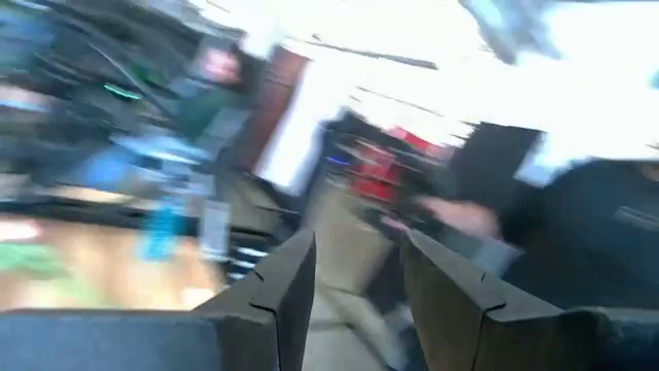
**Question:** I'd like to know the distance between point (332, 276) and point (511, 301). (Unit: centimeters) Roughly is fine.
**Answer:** 299

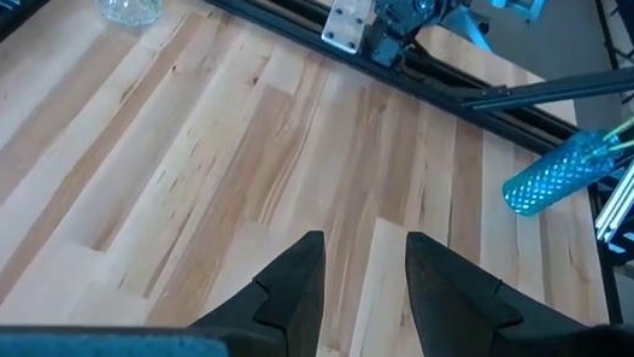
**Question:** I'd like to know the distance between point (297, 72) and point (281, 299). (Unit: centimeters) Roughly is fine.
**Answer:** 45

